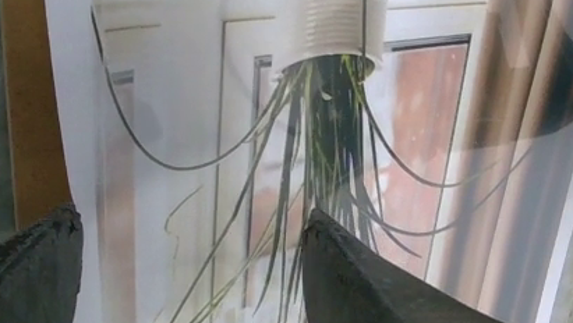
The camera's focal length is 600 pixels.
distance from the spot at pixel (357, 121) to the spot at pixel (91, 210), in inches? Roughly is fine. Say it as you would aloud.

four inches

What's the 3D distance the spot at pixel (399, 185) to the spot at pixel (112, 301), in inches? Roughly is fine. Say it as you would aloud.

five inches

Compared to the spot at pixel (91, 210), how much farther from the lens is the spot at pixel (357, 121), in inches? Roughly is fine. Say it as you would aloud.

two inches

